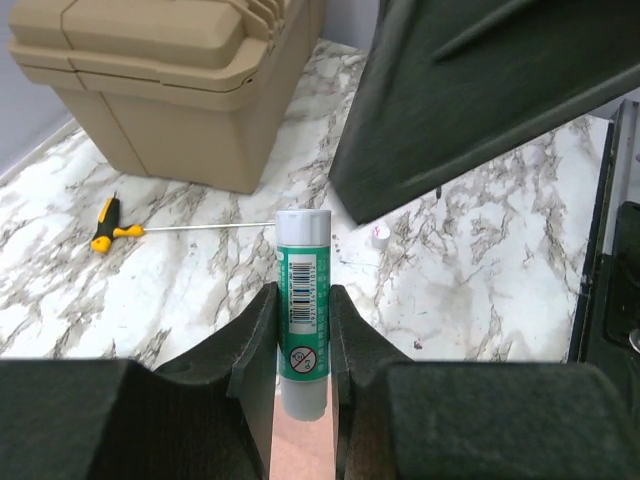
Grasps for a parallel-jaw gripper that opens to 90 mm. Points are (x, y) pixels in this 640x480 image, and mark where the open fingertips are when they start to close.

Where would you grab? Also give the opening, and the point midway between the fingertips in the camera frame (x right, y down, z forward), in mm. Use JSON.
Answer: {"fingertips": [[85, 239], [141, 219]], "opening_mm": 67, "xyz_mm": [-254, -19, 473]}

